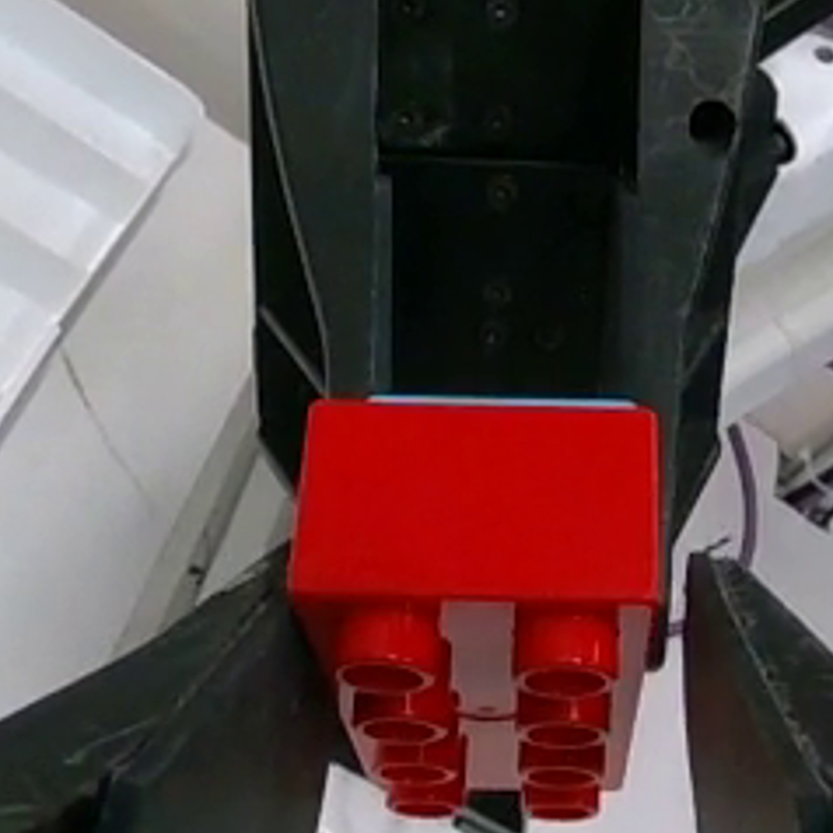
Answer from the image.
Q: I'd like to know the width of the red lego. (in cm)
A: roughly 3.1cm
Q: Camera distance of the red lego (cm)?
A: roughly 11.8cm
